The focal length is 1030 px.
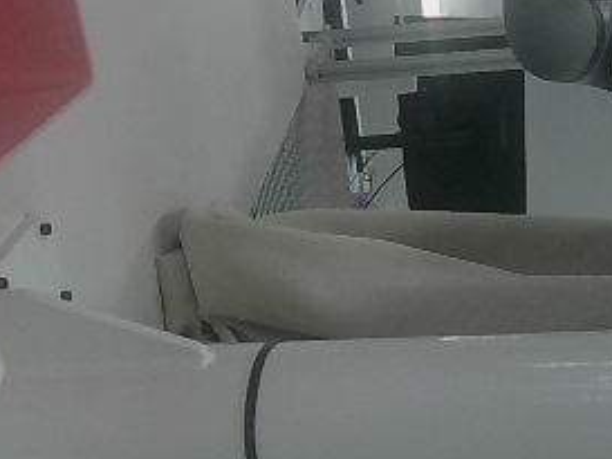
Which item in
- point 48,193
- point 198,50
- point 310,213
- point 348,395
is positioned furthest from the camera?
point 198,50

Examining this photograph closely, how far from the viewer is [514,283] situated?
1020mm

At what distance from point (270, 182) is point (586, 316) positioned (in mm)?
661

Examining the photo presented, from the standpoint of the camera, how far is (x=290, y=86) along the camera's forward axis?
5.708 ft

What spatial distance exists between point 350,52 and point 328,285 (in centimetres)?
125.4

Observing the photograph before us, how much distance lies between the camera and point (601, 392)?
610 mm

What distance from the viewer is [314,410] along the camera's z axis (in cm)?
64.0

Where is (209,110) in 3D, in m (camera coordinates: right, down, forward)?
(-0.117, -0.145, 1.267)

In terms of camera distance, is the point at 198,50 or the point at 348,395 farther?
the point at 198,50

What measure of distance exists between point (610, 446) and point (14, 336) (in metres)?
0.390

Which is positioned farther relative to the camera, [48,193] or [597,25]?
[597,25]

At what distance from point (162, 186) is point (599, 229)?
0.461 metres

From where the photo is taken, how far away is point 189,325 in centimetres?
107.1

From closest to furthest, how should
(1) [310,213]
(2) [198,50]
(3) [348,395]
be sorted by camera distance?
(3) [348,395]
(1) [310,213]
(2) [198,50]

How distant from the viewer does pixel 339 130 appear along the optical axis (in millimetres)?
2176

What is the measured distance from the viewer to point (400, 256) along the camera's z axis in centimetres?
104.0

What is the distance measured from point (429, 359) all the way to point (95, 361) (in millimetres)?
221

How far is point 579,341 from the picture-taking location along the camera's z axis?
2.127 feet

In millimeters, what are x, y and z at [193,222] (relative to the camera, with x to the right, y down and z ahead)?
(-114, -7, 1059)

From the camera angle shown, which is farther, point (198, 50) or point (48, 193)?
point (198, 50)

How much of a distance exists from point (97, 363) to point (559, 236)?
0.568m

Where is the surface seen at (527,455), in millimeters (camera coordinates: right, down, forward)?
(133, 136, 613)

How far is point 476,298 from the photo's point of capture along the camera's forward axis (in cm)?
101.0
